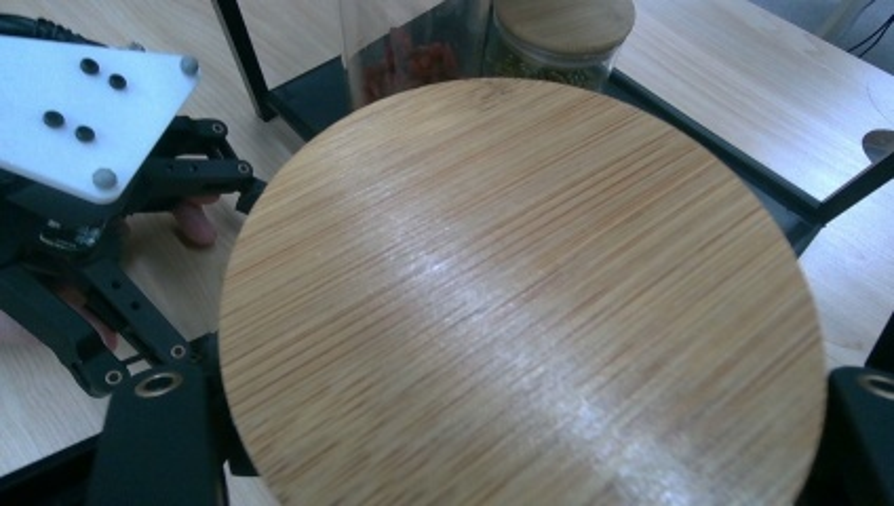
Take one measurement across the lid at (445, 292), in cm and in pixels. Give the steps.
Actual size ≈ 8.5 cm
Edges: (224, 292), (808, 292)
Size in pixels = 808 - 224 = 584 px
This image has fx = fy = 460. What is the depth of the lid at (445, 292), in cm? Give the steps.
Depth = focal length * actual size / size in pixels = 460 * 8.5 / 584 = 6.7 cm
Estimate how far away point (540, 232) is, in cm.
7.1
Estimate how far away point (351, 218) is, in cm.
7.2
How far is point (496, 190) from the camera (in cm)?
7.4
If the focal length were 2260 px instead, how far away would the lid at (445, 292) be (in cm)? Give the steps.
Depth = focal length * actual size / size in pixels = 2260 * 8.5 / 584 = 32.9 cm
